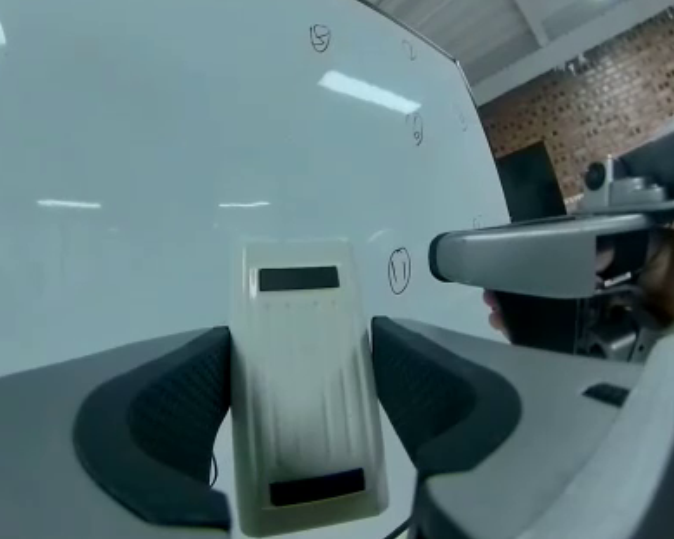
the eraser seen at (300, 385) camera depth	89 mm
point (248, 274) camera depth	95 mm
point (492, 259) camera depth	114 mm
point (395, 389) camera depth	87 mm
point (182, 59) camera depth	154 mm
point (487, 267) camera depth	117 mm
